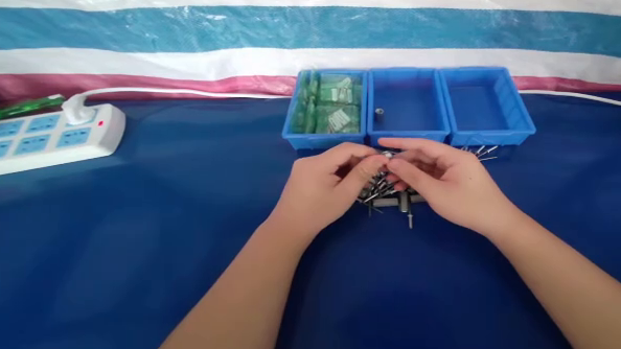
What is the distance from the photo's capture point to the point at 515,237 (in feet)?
0.855

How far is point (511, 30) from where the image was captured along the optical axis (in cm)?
32.4

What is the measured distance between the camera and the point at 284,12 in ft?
1.156

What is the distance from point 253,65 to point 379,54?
17.5cm

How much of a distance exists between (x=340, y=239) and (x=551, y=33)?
41.0 centimetres

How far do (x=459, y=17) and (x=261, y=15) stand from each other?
0.765ft

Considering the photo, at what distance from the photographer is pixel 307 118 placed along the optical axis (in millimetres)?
418

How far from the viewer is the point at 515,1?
284 mm

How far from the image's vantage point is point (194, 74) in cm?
46.8

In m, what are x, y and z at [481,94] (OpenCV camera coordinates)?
(0.270, -0.163, 0.463)

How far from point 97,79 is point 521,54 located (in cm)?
60.8

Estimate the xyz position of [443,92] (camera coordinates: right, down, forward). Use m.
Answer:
(0.169, -0.136, 0.383)

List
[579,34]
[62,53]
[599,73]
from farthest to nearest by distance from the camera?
[62,53], [599,73], [579,34]

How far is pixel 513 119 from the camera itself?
376 millimetres

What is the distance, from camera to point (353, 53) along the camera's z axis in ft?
1.361

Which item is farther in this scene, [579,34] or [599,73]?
[599,73]

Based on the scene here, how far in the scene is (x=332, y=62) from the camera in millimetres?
430

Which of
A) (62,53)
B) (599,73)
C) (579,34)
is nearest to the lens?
(579,34)

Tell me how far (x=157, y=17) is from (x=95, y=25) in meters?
0.072

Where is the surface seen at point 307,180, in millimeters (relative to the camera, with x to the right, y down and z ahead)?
(-1, 6, 315)

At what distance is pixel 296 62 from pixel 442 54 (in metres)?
0.204
